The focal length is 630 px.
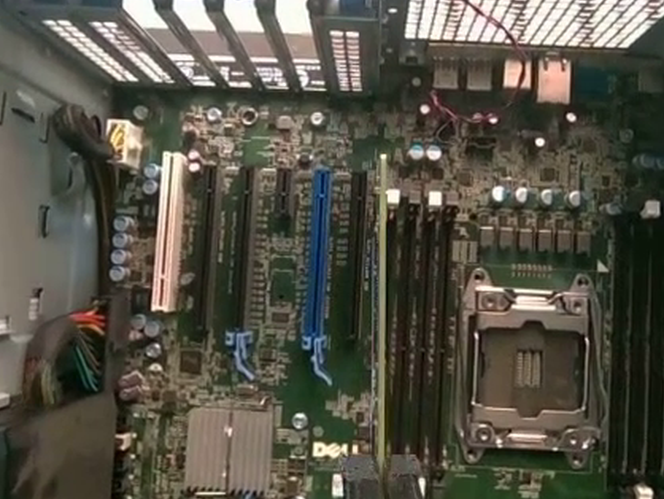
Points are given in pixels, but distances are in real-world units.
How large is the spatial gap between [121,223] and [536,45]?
0.237 m

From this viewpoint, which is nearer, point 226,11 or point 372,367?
point 226,11

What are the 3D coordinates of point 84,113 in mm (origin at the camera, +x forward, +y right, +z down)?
(312, -122, -68)

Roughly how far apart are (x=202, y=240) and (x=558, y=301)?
194 mm

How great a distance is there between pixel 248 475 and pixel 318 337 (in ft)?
0.268

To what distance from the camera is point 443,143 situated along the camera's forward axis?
0.343m

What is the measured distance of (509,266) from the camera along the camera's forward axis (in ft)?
1.107

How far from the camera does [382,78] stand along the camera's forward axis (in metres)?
0.348

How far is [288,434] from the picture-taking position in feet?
1.118

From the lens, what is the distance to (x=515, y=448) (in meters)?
0.332

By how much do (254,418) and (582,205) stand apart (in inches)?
8.30

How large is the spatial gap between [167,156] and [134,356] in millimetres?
111

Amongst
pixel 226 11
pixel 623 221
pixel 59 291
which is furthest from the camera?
pixel 623 221

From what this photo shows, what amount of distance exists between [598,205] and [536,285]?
2.19 inches

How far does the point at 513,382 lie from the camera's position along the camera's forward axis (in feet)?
1.089

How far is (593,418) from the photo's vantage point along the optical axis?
329mm

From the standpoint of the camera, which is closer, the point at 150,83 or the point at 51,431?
the point at 51,431

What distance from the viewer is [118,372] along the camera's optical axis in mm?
338

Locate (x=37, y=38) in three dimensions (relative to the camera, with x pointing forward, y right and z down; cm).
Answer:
(27.6, -13.0, -9.3)

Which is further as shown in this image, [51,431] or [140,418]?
[140,418]

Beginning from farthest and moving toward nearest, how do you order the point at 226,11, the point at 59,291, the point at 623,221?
the point at 623,221 > the point at 59,291 > the point at 226,11

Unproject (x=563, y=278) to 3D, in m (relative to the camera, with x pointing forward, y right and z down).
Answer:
(0.336, 0.126, 0.016)

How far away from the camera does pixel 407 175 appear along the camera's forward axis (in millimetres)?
344
